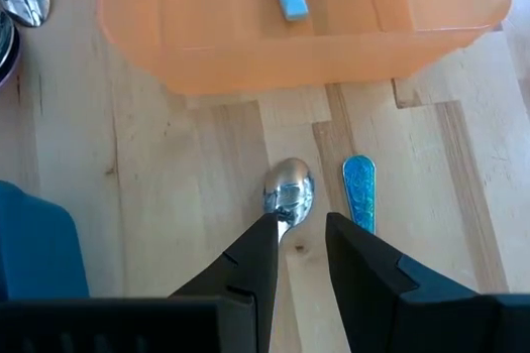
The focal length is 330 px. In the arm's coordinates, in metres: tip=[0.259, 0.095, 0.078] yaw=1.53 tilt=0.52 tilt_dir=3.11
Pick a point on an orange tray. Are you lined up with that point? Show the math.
Orange tray: pixel (251, 49)
Spot straight below the gripper: (297, 228)
Offset right in the picture: about -0.022 m
Offset up in the picture: about 0.077 m
Picture right, in the arm's axes = (cos(yaw), sin(yaw)) = (cos(1.53), sin(1.53)) = (0.041, 0.999)
Picture up, in the arm's axes = (-sin(yaw), cos(yaw)) = (-0.999, 0.041)
Move = offset right * picture right + offset up * picture up = -0.022 * (0.041, 0.999) + 0.077 * (-0.999, 0.041) = (-0.078, -0.019) m
Goal = tip + move = (0.259, 0.095) + (-0.078, -0.019) = (0.181, 0.076) m
Distance to move = sqrt((-0.078)^2 + (-0.019)^2) = 0.080 m
Lined up (within 0.02 m)? 0.080 >= 0.02, so no
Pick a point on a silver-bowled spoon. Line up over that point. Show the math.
Silver-bowled spoon: pixel (290, 186)
Spot straight below the gripper: (297, 228)
Offset right in the picture: about -0.004 m
Offset up in the picture: about 0.025 m
Picture right, in the arm's axes = (cos(yaw), sin(yaw)) = (cos(1.53), sin(1.53)) = (0.041, 0.999)
Picture up, in the arm's axes = (-sin(yaw), cos(yaw)) = (-0.999, 0.041)
Move = offset right * picture right + offset up * picture up = -0.004 * (0.041, 0.999) + 0.025 * (-0.999, 0.041) = (-0.025, -0.003) m
Goal = tip + move = (0.259, 0.095) + (-0.025, -0.003) = (0.234, 0.092) m
Distance to move = sqrt((-0.025)^2 + (-0.003)^2) = 0.025 m
Lined up to begin with (within 0.02 m)? 0.025 >= 0.02, so no
